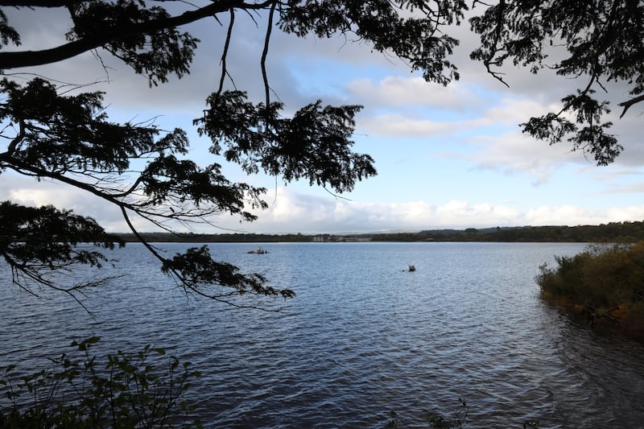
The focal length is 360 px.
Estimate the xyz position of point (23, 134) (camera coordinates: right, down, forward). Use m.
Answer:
(-7.03, -1.88, 8.42)

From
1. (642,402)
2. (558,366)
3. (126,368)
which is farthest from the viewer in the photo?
(558,366)

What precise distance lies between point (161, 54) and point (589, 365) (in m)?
25.0

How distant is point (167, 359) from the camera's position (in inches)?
787

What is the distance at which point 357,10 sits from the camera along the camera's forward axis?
9.44 metres

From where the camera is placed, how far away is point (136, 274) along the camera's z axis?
71.8 metres

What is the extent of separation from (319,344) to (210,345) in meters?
7.07

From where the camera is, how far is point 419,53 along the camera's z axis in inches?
386

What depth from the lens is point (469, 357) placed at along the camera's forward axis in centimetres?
2088

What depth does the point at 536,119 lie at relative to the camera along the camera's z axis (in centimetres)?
1395

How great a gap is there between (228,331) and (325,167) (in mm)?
21655

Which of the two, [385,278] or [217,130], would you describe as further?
[385,278]

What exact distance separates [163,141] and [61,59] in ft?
8.49

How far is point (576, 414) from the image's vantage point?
1400 centimetres

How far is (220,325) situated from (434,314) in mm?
19236

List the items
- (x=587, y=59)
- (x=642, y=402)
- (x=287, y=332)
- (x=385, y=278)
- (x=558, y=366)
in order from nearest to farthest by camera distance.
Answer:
1. (x=587, y=59)
2. (x=642, y=402)
3. (x=558, y=366)
4. (x=287, y=332)
5. (x=385, y=278)

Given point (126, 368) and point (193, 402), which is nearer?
point (126, 368)

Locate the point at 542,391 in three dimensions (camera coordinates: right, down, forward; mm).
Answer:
(9912, 7973, 16078)

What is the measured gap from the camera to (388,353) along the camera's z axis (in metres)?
21.6

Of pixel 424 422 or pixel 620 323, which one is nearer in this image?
pixel 424 422

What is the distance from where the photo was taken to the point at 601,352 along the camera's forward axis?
2153cm

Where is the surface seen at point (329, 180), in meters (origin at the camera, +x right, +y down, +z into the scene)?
(0.19, -0.85, 9.02)

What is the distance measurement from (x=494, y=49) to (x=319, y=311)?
28.9 meters
